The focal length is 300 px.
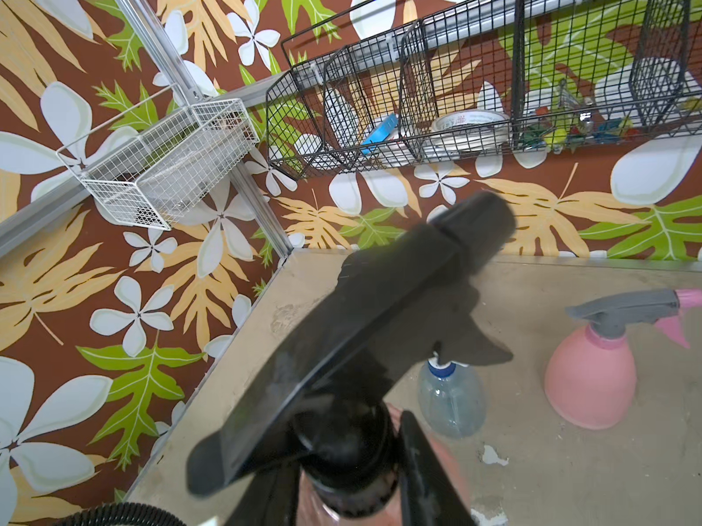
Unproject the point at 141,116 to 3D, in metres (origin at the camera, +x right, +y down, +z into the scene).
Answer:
(-0.401, -0.261, 0.555)

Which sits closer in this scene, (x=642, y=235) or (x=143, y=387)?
(x=642, y=235)

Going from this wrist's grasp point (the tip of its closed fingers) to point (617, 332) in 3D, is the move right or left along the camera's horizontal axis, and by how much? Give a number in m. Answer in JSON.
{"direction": "right", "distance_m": 0.255}

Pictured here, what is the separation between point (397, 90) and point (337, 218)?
33.2cm

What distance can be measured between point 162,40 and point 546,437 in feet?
2.882

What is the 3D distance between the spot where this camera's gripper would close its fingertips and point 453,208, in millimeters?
72

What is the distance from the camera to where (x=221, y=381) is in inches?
24.56

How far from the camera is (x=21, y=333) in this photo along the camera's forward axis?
1.421 feet

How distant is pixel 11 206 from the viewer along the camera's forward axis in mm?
417

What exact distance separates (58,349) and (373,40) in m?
0.660

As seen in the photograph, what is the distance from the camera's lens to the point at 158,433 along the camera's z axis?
2.018 feet

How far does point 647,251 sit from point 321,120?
599mm

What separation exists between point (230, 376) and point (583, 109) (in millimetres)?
683

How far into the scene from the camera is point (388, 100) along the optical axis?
481 mm

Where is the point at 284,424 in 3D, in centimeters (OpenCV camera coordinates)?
(-1.4, 3.1, 6.1)

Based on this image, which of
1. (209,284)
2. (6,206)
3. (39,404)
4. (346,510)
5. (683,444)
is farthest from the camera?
(209,284)

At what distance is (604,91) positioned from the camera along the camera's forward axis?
379 mm

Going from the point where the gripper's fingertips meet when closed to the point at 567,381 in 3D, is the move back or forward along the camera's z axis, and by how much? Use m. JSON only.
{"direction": "forward", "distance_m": 0.251}

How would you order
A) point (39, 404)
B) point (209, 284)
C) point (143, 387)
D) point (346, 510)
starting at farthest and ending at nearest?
point (209, 284) → point (143, 387) → point (39, 404) → point (346, 510)

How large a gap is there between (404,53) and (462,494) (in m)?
0.539

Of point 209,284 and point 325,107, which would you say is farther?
point 209,284

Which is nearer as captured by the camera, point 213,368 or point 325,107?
point 325,107

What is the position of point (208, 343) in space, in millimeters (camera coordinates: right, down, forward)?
(-346, 182, 707)

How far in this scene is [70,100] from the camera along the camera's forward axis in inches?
18.40

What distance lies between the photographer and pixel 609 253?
1.727 feet

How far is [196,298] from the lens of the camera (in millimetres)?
676

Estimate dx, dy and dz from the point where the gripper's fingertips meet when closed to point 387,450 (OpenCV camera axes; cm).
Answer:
(1.1, -0.4, -1.6)
